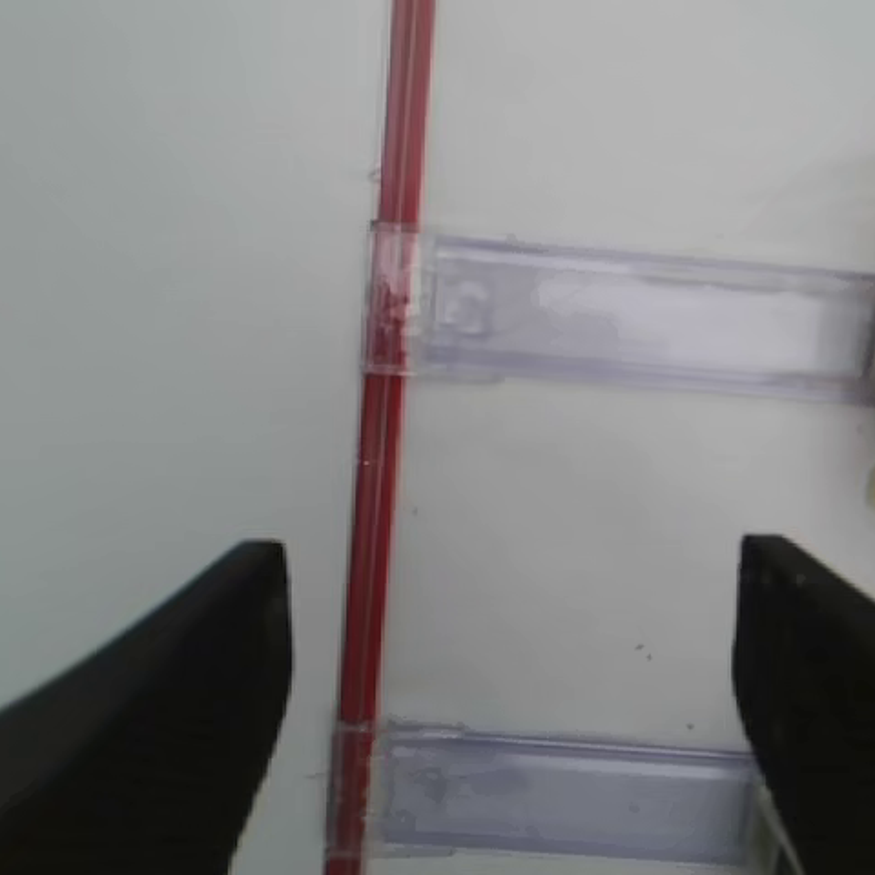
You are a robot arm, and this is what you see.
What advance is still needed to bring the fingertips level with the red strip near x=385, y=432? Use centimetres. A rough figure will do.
12 cm
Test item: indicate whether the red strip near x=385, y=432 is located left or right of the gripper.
left
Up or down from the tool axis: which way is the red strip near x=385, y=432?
down
